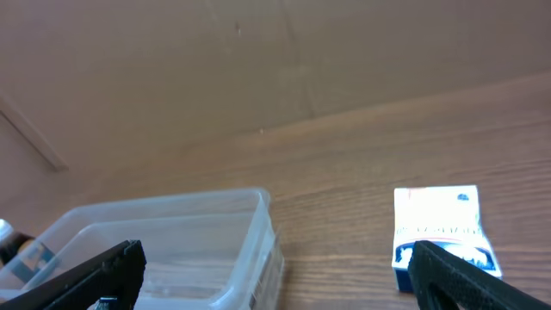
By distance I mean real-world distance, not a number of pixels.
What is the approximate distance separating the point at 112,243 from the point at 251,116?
38.8cm

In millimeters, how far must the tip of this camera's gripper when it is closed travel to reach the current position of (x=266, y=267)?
187

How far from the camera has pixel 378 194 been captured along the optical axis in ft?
1.227

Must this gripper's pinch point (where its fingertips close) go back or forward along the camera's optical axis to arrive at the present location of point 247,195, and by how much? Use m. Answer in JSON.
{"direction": "forward", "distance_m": 0.206}

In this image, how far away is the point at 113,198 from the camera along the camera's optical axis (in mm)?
624

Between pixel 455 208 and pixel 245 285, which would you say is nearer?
pixel 245 285

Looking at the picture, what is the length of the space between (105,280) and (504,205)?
37.1 cm

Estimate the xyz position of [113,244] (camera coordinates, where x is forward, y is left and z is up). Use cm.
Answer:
(42.1, 24.3, -13.8)

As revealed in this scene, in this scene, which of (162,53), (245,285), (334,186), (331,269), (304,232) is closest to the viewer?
(245,285)

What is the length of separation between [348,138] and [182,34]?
0.409m

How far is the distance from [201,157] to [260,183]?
0.229m

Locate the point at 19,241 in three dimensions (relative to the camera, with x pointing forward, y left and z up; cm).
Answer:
(42.6, 39.1, -13.5)

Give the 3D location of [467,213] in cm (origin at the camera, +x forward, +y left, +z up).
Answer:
(25.6, -18.0, -5.6)

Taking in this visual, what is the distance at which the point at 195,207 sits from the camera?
339 millimetres

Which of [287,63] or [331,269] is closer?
[331,269]

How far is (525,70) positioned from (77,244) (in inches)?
31.33

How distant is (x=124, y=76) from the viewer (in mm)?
675

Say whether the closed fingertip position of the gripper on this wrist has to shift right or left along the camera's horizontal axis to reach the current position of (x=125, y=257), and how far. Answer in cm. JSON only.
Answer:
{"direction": "left", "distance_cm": 4.5}

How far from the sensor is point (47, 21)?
635mm

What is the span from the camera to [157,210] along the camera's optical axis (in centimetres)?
36.0

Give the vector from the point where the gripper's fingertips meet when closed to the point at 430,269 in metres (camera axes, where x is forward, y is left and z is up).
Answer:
(-0.012, -0.047, 0.000)

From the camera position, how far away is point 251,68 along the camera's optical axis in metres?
0.607

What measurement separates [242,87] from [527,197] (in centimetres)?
52.0

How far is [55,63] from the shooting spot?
69.2 centimetres

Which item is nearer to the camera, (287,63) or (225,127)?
(287,63)

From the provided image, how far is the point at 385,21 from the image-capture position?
0.510m

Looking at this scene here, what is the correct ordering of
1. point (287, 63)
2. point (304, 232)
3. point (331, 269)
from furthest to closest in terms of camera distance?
point (287, 63) → point (304, 232) → point (331, 269)
